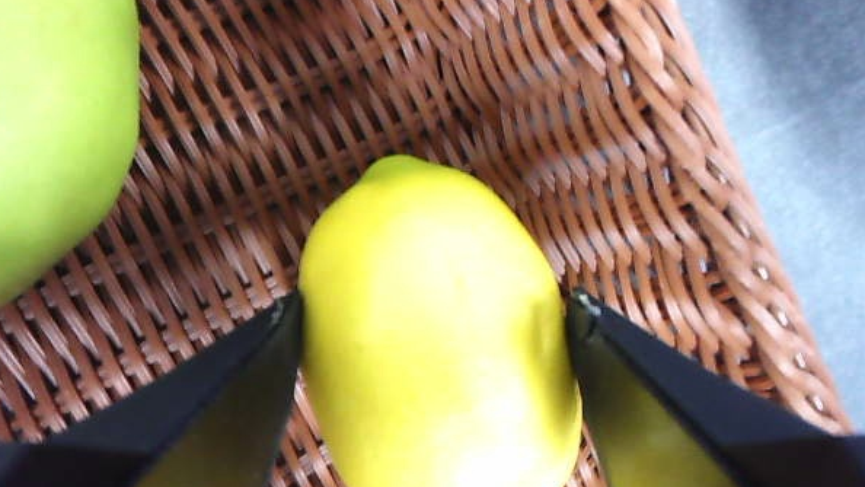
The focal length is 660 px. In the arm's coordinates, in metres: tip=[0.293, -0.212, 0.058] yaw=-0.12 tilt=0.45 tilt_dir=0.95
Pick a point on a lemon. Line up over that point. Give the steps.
Lemon: pixel (446, 400)
Where the gripper would land: (435, 312)
Gap right in the image ≈ -0.004 m
Gap up in the image ≈ -0.010 m
Image right, in the arm's axes = (cos(yaw), sin(yaw)) = (cos(-0.12), sin(-0.12)) = (0.993, -0.120)
Image up, in the arm's axes = (-sin(yaw), cos(yaw)) = (0.120, 0.993)
Move = gap right × image right + gap up × image up = -0.004 × (0.993, -0.120) + (-0.010) × (0.120, 0.993) = (-0.005, -0.009) m
New position = tip + move = (0.293, -0.212) + (-0.005, -0.009) = (0.288, -0.221) m
Distance to move = √((-0.005)² + (-0.009)²) = 0.010 m
Lined up before moving (within 0.02 m)? 0.010 < 0.02, so yes
